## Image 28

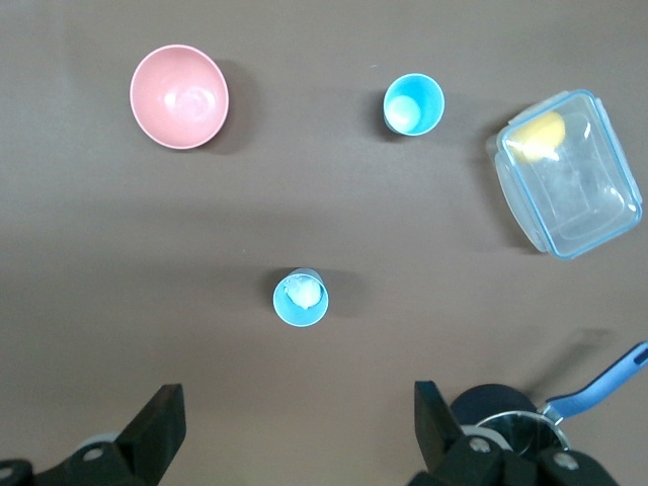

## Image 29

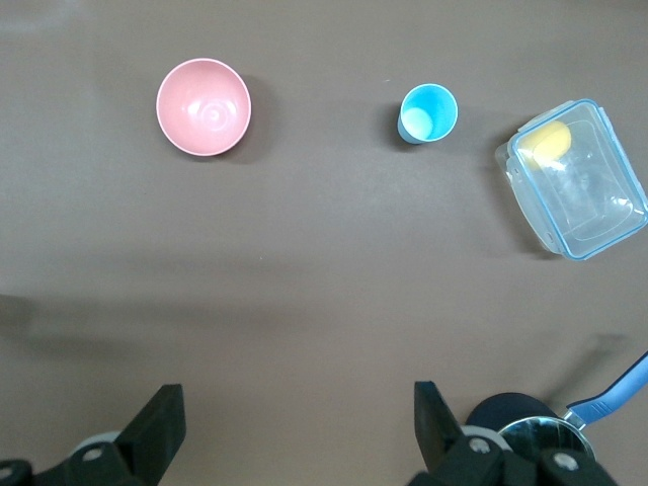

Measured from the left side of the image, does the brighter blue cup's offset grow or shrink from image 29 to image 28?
shrink
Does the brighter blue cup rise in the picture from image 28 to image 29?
yes
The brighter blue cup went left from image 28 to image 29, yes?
no
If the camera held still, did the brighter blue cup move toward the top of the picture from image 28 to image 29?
yes
